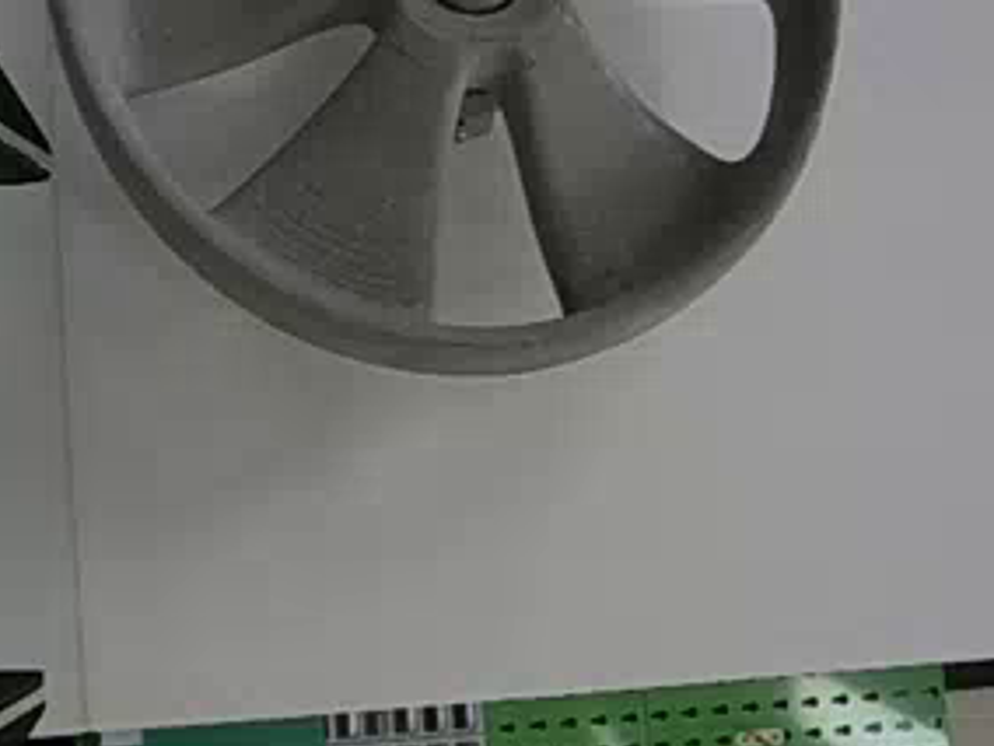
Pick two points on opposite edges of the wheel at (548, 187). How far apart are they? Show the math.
True size ≈ 23.2 cm
Edge pixels: (124, 187), (789, 187)
Size in the image = 789 − 124 = 665 px
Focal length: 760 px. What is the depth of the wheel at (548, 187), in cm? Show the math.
Distance from the camera = focal length × true size ÷ size in the image = 760 × 23.2 ÷ 665 = 26.5 cm
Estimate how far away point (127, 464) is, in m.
0.362
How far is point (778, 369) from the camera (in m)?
0.363
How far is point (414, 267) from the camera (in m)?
0.275
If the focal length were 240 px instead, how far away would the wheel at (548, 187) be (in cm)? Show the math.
Distance from the camera = focal length × true size ÷ size in the image = 240 × 23.2 ÷ 665 = 8.4 cm
